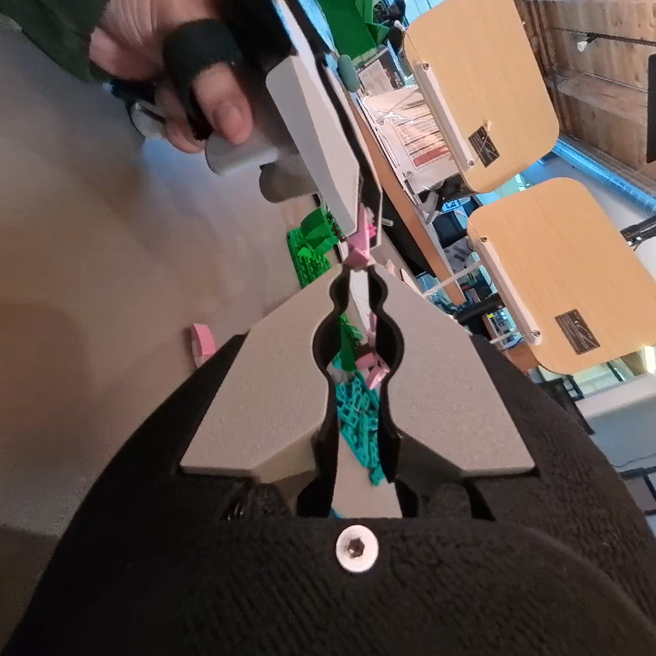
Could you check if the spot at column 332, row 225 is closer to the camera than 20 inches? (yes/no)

Yes.

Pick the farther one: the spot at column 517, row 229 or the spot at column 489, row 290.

The spot at column 489, row 290 is further.

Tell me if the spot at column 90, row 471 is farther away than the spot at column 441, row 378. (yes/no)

Yes.

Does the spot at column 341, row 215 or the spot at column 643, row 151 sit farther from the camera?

That would be the spot at column 643, row 151.

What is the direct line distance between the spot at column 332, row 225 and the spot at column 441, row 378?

It comes to 9.7 inches.

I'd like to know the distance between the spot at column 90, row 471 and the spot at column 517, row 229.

roughly 27.6 inches

